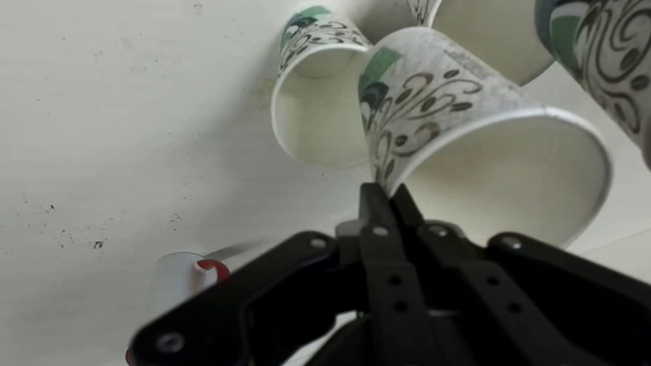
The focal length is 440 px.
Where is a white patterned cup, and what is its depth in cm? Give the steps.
Position in the image: (500, 162)
Edges: (359, 80), (591, 221)
Size in pixels = √((591 - 359)² + (221 - 80)²) = 271 px
Real size ≈ 12.1 cm
Depth = focal length · real size / size in pixels = 440 · 12.1 / 271 = 19.6 cm
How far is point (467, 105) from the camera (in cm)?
15.8
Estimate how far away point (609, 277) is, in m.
0.10
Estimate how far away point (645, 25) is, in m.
0.16
